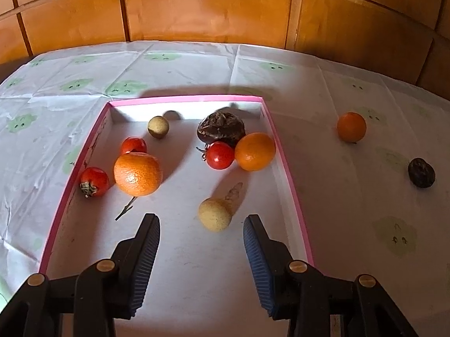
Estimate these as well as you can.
### Could you tell me whether the large orange at (138, 172) would fit into a gap 7 cm wide? Return a boolean.
true

### What is the distance between the camera and the pink-walled box at (201, 331), in cm?
13.1 cm

### What's the depth to the dark wrinkled fruit at (222, 126), in cm?
23.5 cm

